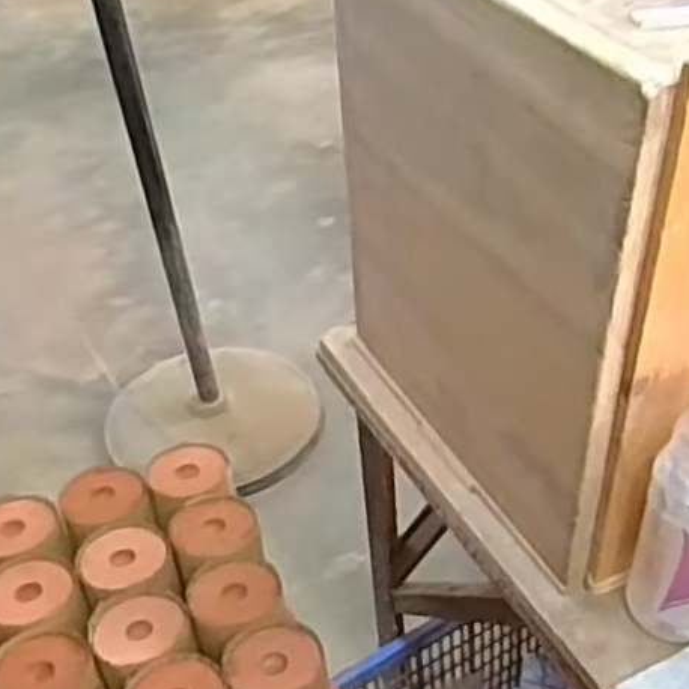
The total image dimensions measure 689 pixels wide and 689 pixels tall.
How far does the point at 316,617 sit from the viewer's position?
5.308 ft

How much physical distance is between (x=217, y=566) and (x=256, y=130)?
1.945m

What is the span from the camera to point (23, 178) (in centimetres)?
251.5

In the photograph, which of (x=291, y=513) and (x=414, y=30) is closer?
(x=414, y=30)

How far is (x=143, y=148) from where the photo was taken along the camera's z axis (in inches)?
59.00

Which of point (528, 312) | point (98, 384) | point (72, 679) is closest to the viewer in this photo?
point (528, 312)

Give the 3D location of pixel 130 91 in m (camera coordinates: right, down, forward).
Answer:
(-0.296, -0.348, 1.476)

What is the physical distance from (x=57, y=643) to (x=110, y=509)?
0.520 feet

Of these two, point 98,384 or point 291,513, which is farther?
point 98,384

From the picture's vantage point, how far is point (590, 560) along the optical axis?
0.660m

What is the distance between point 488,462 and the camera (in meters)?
0.726

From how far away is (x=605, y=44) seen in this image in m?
0.487

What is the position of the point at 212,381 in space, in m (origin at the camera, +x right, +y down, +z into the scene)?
(-0.232, 0.071, 1.788)

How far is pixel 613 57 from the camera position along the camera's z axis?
0.474 meters

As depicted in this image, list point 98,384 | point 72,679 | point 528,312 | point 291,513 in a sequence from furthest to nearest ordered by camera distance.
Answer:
point 98,384
point 291,513
point 72,679
point 528,312

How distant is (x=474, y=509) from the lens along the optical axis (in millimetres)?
742

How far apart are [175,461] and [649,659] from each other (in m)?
0.551

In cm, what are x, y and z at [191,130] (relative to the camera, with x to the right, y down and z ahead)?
(-39.6, -55.4, 275.1)

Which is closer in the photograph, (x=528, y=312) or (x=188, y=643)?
(x=528, y=312)

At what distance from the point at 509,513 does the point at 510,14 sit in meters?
0.350

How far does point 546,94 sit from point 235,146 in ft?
7.222

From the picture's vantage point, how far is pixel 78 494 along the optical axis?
0.986 metres

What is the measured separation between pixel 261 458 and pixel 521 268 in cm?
127.6
